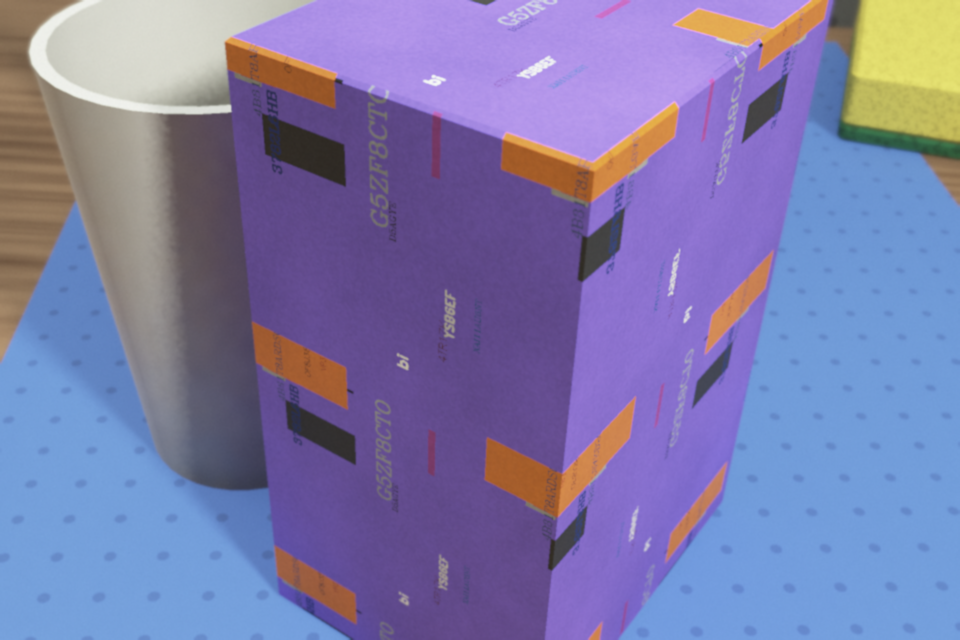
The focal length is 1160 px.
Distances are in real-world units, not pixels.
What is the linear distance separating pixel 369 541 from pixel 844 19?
71.2 centimetres

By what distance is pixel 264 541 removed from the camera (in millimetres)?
272

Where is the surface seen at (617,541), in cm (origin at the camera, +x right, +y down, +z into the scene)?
(2.6, 4.3, 22.4)

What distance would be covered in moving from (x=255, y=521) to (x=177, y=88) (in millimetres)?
105

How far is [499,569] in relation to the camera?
0.676 feet

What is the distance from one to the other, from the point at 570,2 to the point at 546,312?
2.41 inches

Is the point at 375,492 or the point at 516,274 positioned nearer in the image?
the point at 516,274

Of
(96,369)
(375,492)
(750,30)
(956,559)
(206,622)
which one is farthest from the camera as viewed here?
(96,369)

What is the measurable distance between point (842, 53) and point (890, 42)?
0.211 ft

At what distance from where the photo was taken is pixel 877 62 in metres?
0.440

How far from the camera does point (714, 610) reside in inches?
10.25

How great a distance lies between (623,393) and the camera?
0.639 feet

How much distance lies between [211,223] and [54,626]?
9.5cm

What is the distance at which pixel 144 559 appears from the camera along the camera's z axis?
0.874 ft

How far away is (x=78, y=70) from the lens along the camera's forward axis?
0.254 meters

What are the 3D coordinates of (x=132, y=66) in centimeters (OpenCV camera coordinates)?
(-8.0, -5.9, 26.9)

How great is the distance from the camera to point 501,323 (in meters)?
0.176

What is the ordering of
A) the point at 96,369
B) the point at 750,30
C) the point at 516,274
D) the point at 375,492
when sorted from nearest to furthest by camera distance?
the point at 516,274
the point at 750,30
the point at 375,492
the point at 96,369

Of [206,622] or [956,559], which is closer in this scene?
[206,622]

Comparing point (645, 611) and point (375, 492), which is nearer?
point (375, 492)

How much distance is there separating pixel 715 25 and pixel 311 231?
7.5 cm

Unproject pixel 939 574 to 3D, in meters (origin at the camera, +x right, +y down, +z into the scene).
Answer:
(0.107, 0.059, 0.271)

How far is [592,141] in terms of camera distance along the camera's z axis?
0.158 metres
